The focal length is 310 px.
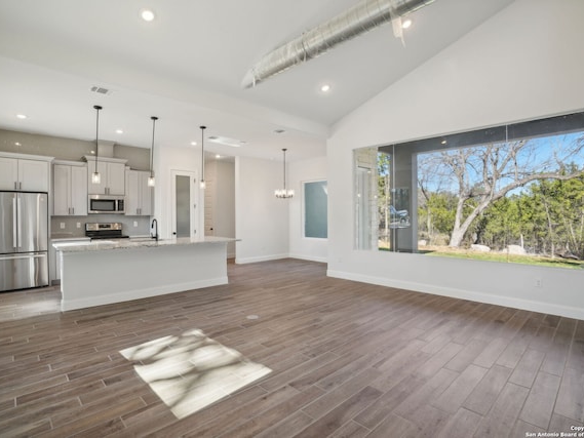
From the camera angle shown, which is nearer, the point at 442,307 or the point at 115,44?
the point at 115,44

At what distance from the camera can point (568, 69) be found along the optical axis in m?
4.08

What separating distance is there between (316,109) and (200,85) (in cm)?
226

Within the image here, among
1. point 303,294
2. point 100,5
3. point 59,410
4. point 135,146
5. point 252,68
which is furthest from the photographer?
point 135,146

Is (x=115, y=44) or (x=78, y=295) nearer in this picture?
(x=115, y=44)

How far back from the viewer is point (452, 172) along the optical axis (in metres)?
5.33

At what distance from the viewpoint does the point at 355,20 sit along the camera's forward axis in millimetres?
3526

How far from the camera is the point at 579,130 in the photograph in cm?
415

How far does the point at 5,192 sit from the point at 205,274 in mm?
3822

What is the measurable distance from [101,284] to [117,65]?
3111mm

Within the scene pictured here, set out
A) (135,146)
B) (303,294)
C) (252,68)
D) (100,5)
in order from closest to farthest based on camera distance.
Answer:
(100,5), (252,68), (303,294), (135,146)

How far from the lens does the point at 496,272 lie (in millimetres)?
4740

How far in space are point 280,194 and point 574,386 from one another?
692 cm

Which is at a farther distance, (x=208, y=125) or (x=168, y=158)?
(x=168, y=158)

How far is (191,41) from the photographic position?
150 inches

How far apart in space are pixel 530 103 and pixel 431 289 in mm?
3107

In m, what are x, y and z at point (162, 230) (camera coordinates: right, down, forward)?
(-3.10, 0.27, 7.42)

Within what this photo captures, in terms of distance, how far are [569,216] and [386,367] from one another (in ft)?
11.3

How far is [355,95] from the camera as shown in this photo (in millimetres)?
5851

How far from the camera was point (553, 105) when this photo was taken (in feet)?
13.7

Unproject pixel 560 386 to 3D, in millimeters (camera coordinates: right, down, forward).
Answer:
(2115, 1317, 2512)

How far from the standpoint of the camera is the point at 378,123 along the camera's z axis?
5990mm

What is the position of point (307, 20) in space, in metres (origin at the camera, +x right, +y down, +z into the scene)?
(0.19, -2.50, 3.94)
